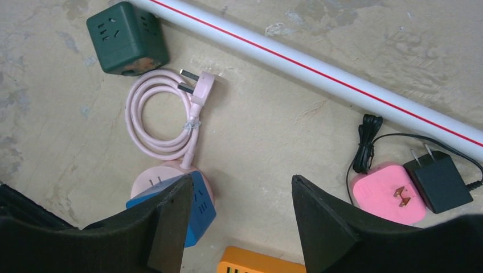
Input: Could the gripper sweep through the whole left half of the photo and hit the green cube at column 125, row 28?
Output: yes
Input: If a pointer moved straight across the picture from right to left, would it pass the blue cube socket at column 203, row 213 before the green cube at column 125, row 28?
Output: yes
